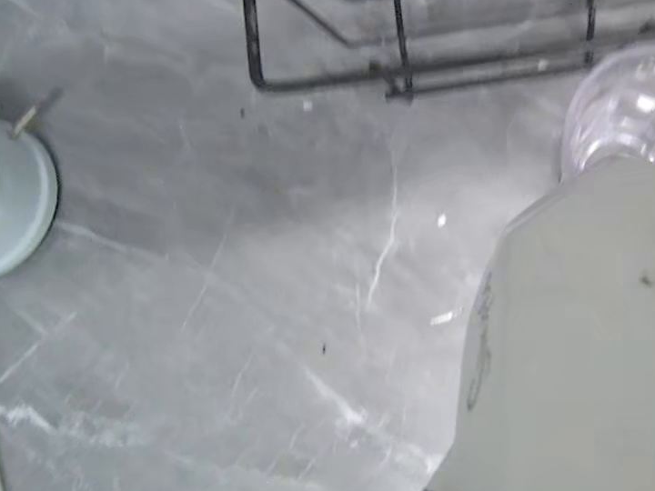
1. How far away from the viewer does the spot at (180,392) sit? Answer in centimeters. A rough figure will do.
around 39 cm
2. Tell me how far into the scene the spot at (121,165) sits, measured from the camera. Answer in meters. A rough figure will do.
around 0.40 m
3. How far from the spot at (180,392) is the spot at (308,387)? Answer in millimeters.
around 74 mm
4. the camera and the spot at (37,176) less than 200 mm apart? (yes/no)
no
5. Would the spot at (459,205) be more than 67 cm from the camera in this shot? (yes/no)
no
